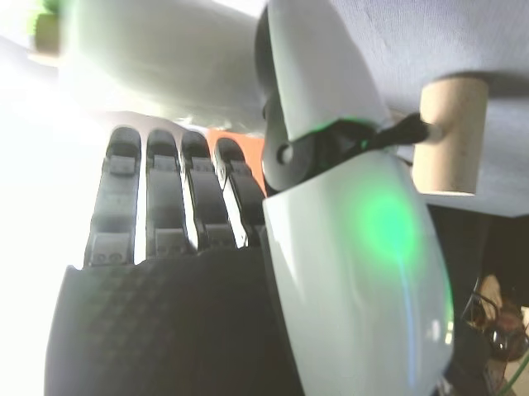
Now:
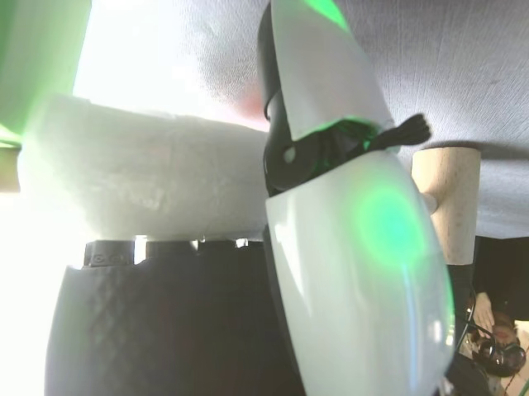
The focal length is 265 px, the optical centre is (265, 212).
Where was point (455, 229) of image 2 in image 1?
[460, 157]
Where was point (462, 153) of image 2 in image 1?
[469, 83]
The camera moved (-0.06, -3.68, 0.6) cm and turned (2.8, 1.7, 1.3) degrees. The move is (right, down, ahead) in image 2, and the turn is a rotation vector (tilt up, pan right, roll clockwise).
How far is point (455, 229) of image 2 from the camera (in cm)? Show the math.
Same point in image 1: (460, 157)
Lens distortion: too large to triangulate
Estimated depth ~ 14.7 cm
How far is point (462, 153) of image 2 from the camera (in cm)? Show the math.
Same point in image 1: (469, 83)
Lens distortion: too large to triangulate
Estimated depth ~ 14.9 cm
